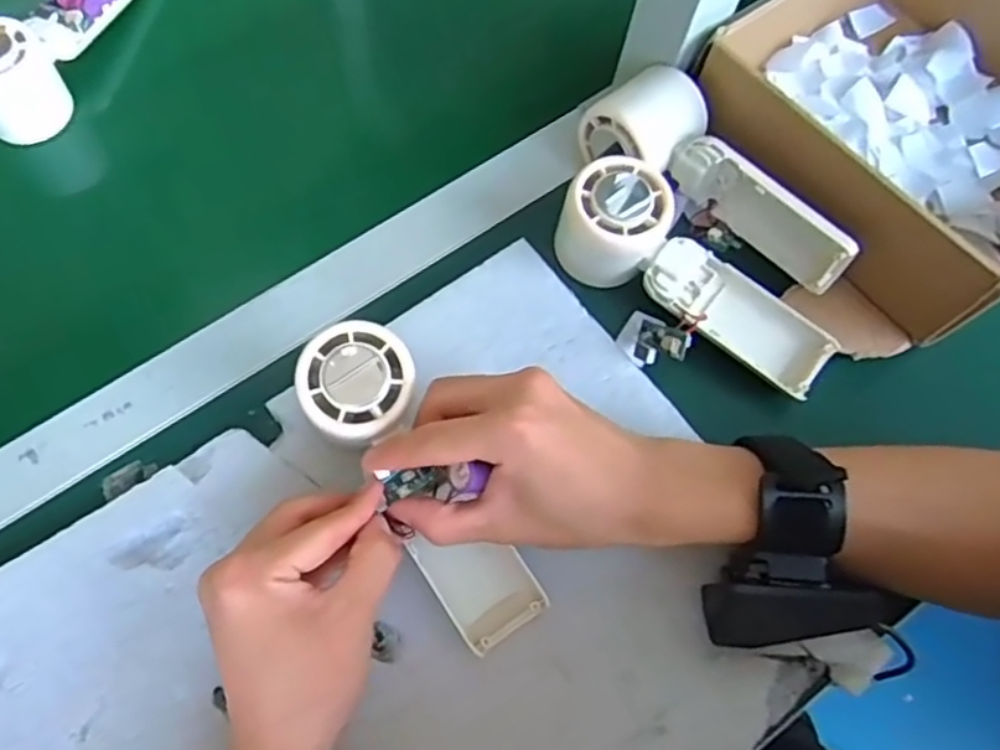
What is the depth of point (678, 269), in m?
0.390
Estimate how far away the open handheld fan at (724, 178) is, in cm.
43.1
